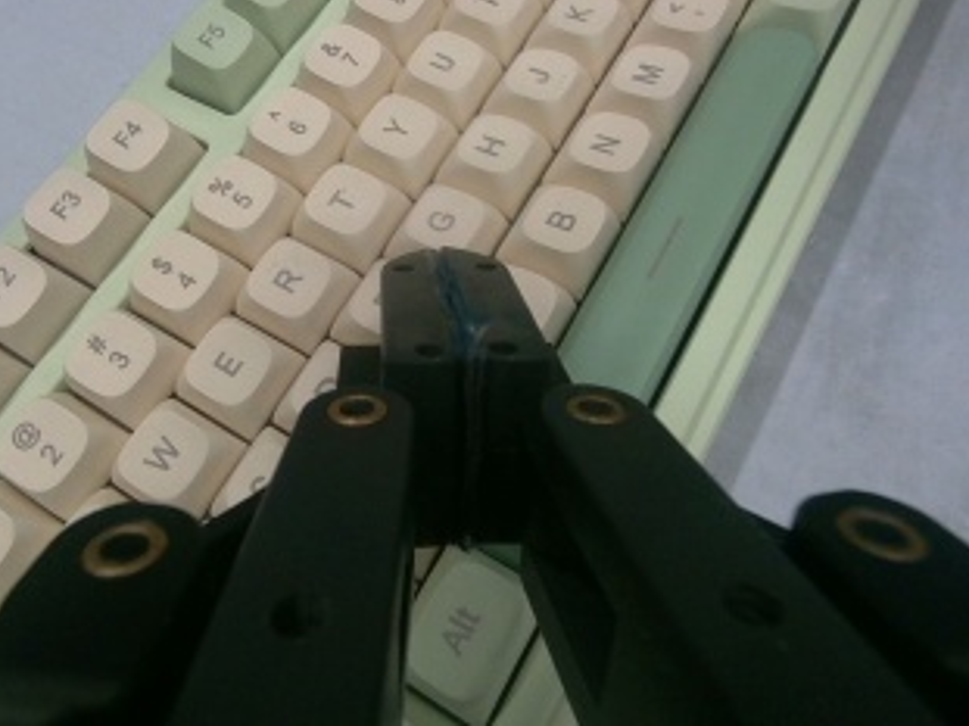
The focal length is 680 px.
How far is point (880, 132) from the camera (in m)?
0.151
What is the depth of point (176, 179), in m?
0.138
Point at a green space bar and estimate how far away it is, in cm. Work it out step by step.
Pixel: (693, 197)
Edge pixels: (654, 181), (741, 225)
Apparent size = √((741 − 654)² + (225 − 181)²) = 97 px
Physical size ≈ 1.7 cm
Distance from the camera = focal length × physical size / apparent size = 680 × 1.7 / 97 = 11.9 cm
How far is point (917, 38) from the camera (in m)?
0.159
